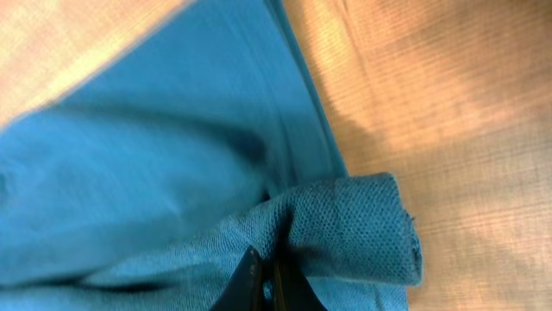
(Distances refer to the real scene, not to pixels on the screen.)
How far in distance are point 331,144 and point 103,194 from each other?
17.5cm

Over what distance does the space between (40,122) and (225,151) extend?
177mm

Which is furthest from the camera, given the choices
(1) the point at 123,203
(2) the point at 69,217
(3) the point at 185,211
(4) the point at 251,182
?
(2) the point at 69,217

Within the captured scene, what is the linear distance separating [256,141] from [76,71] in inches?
6.89

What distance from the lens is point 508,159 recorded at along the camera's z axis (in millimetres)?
112

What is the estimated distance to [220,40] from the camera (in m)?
0.158

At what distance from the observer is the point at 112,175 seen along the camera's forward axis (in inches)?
7.95

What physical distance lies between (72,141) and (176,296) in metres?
0.142

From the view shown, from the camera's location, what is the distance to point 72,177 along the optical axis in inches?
8.76

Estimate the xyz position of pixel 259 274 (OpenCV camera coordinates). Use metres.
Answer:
(-0.004, 0.030, 0.070)

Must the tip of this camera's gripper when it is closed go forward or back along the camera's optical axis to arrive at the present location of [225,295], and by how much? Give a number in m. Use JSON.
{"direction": "back", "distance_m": 0.034}

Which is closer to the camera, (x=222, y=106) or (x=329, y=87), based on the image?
(x=329, y=87)

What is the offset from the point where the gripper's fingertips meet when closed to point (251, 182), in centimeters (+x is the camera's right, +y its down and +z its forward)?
(-1.2, -1.9, 6.3)

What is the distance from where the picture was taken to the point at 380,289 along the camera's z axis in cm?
12.7

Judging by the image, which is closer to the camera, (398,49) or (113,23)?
(398,49)

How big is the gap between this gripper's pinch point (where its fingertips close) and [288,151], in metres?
0.064

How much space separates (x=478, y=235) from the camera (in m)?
0.118

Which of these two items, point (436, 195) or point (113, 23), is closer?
point (436, 195)

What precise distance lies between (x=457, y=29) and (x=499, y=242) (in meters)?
0.090

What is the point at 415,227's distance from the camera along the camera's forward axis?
128mm

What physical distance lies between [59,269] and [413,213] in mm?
281

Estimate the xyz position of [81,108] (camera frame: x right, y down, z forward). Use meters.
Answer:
(-0.147, -0.036, 0.213)

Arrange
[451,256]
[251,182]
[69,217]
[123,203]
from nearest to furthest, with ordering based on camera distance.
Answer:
1. [451,256]
2. [251,182]
3. [123,203]
4. [69,217]

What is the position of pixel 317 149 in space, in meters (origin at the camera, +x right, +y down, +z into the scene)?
(0.022, -0.003, 0.140)

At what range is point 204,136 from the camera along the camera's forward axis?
166mm

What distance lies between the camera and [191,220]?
177 millimetres

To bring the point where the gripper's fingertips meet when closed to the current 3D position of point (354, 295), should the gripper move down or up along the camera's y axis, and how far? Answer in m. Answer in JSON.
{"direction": "down", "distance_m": 0.031}
